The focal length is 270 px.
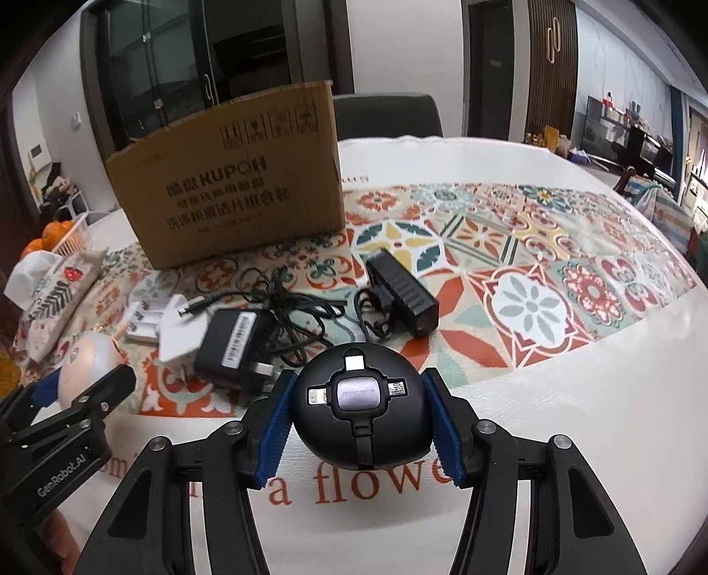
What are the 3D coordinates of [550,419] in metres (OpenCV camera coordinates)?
(0.120, 0.071, 0.128)

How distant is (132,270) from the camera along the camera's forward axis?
277 mm

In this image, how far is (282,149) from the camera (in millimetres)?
193

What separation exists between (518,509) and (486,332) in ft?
0.399

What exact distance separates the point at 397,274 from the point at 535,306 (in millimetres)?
120

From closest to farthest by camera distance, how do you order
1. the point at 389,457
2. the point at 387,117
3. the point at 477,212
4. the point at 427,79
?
1. the point at 389,457
2. the point at 477,212
3. the point at 387,117
4. the point at 427,79

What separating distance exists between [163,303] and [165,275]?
6.3 centimetres

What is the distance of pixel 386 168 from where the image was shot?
1.313 feet

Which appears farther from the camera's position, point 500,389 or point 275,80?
point 275,80

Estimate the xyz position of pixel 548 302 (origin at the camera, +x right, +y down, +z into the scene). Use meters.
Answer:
(0.161, -0.002, 0.190)

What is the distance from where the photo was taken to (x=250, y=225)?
0.241 m

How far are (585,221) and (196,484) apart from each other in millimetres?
514

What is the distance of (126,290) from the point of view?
24.8 cm

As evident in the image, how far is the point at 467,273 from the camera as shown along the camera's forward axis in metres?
0.219

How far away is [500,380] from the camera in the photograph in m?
0.151

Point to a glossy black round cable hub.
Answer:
(361, 409)

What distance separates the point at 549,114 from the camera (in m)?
1.645

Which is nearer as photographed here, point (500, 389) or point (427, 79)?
point (500, 389)
